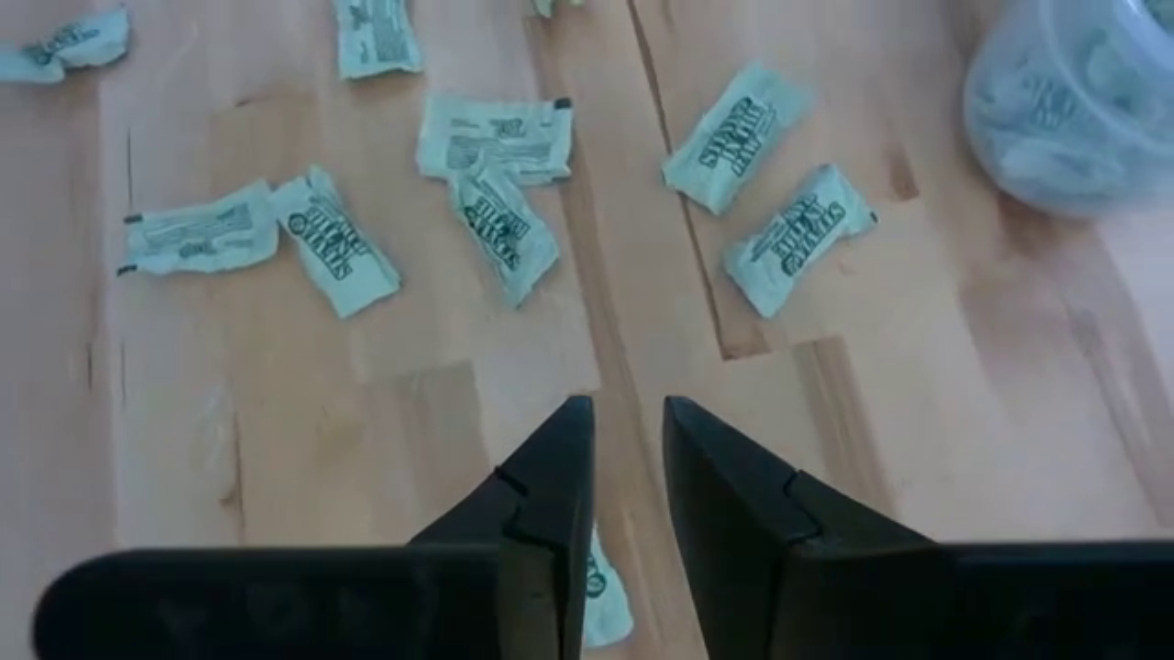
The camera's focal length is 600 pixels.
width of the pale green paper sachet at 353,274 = 0.024 metres
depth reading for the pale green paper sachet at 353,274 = 0.217 metres
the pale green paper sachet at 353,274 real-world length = 0.056 metres
